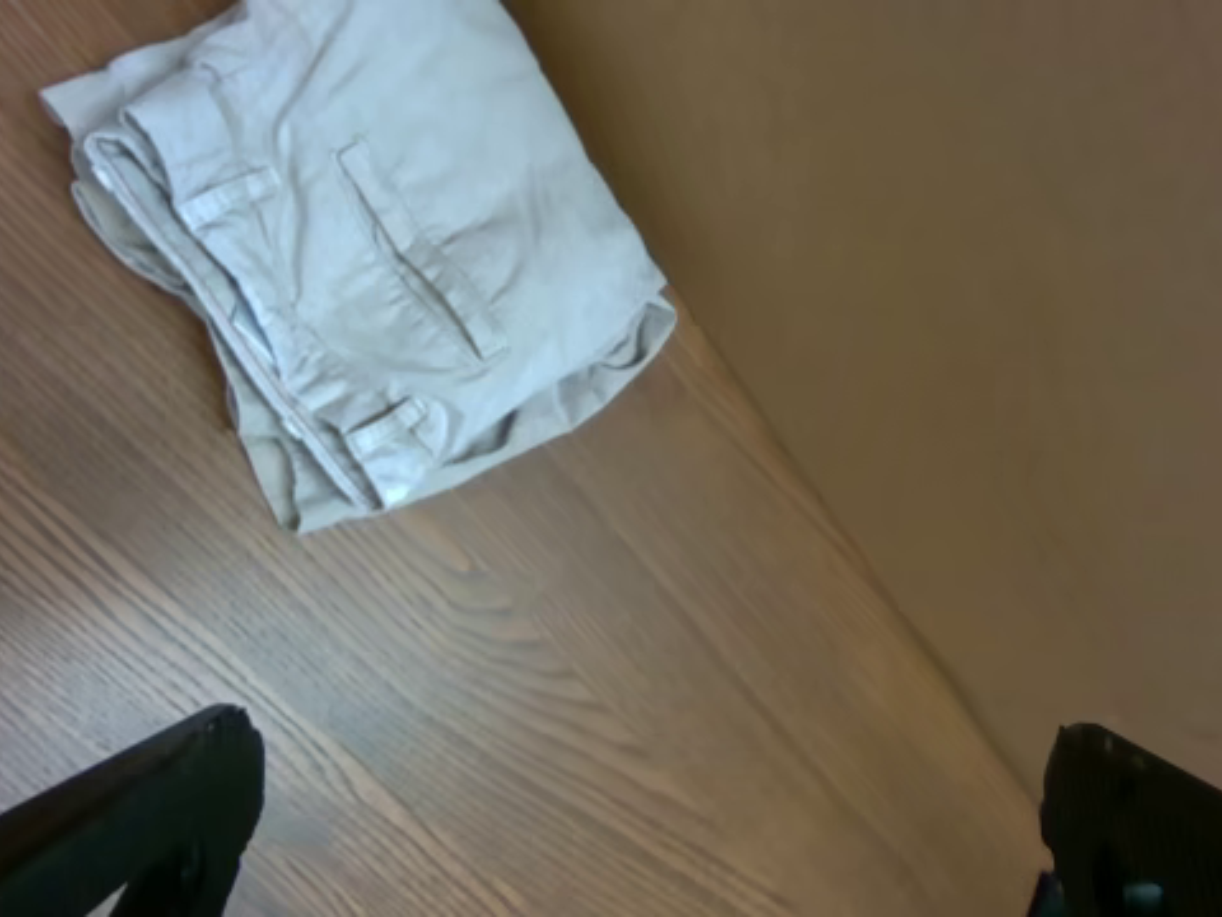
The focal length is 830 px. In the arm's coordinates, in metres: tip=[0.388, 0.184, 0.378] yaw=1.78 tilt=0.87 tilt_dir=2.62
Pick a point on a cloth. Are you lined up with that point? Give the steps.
Cloth: at (339, 182)
Where the gripper would land if lowered vertically: (153, 617)
Error right in the picture ≈ 0.057 m
Error up in the picture ≈ 0.222 m
Picture right, in the arm's axes = (cos(yaw), sin(yaw)) = (cos(1.78), sin(1.78)) = (-0.208, 0.978)
Picture up, in the arm's axes = (-sin(yaw), cos(yaw)) = (-0.978, -0.208)
Move = error right · picture right + error up · picture up = 0.057 · (-0.208, 0.978) + 0.222 · (-0.978, -0.208) = (-0.229, 0.010) m
New position = tip + move = (0.388, 0.184) + (-0.229, 0.010) = (0.159, 0.194) m
Distance to move = √((-0.229)² + 0.010²) = 0.229 m
Lined up (within 0.02 m)? 0.229 ≥ 0.02, so no
